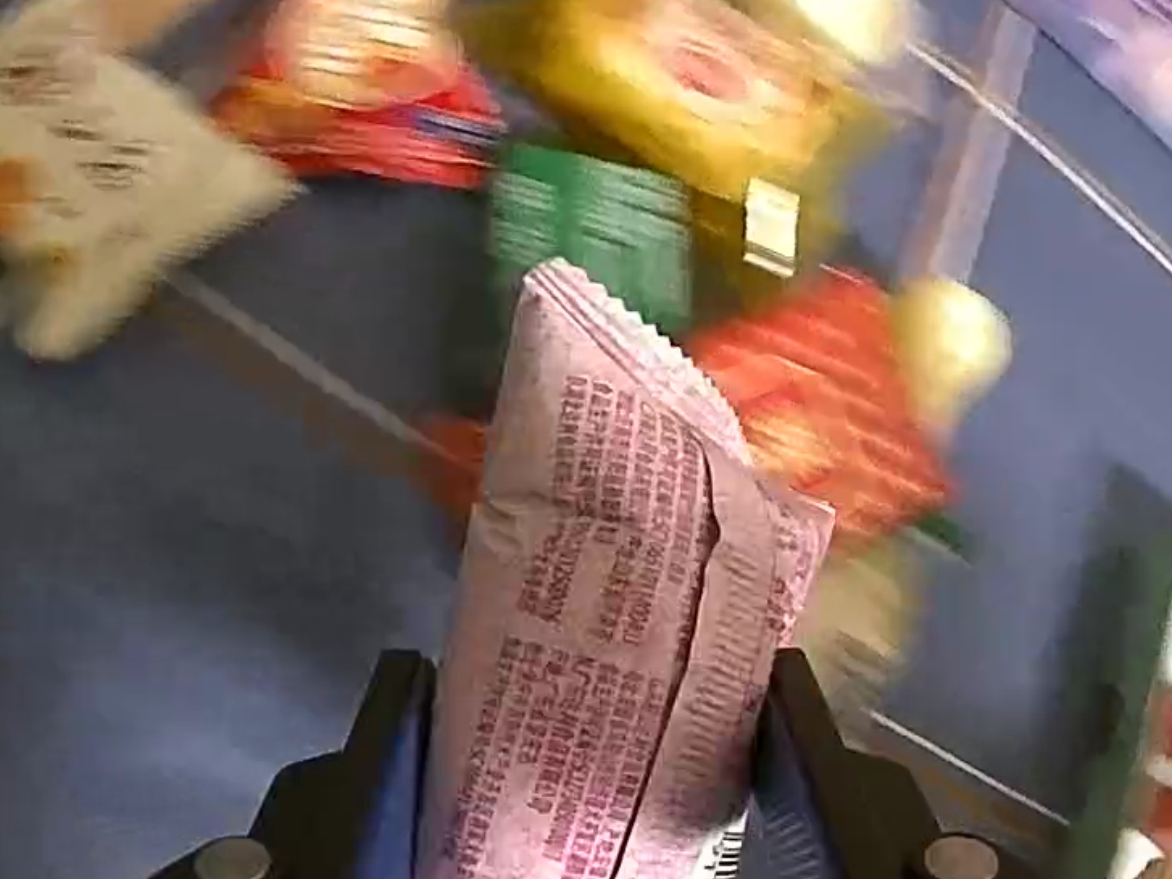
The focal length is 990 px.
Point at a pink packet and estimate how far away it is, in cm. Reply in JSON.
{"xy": [635, 571], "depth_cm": 11.0}
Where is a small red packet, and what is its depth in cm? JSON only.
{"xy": [358, 76], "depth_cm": 20.3}
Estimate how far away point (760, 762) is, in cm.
10.7
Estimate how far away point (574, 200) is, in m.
0.215
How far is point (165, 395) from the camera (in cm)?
19.5
